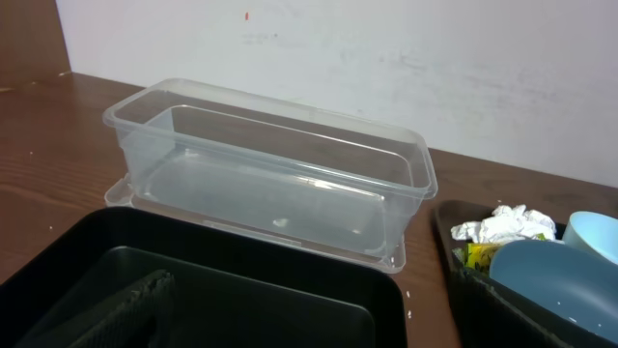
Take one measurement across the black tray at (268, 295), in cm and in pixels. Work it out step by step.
Real size: about 26.8 cm
Edge pixels: (13, 277), (388, 277)
Size in pixels = 388 - 13 = 375 px
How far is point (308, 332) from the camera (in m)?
0.254
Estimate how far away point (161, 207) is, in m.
0.345
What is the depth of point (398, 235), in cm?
31.5
